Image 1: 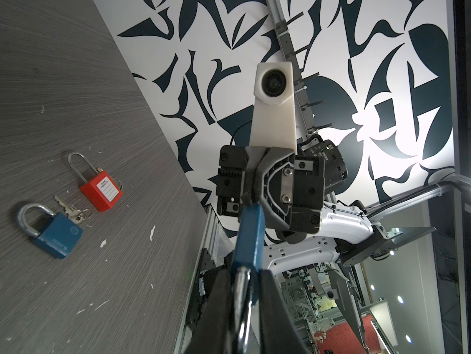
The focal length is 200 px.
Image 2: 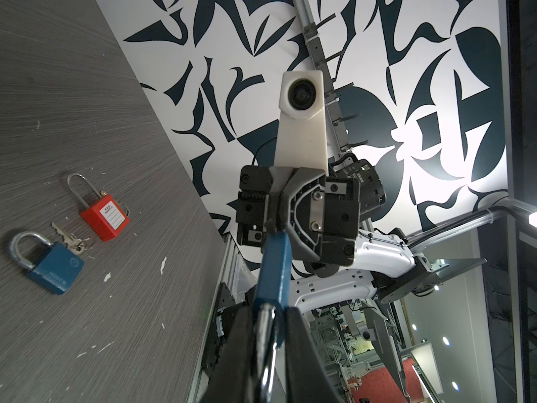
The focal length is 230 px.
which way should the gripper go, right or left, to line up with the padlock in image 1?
Left
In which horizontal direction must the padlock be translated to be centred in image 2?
Right
